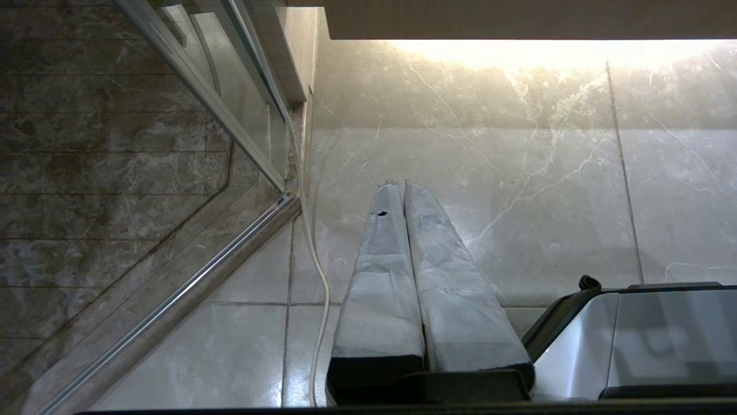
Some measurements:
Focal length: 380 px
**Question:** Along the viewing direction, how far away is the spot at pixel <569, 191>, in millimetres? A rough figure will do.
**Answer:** approx. 576 mm

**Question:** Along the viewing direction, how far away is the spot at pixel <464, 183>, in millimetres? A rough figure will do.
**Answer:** approx. 587 mm

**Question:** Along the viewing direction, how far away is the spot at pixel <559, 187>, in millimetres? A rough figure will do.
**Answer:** approx. 578 mm

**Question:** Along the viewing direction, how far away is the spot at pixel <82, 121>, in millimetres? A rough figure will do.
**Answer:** approx. 613 mm

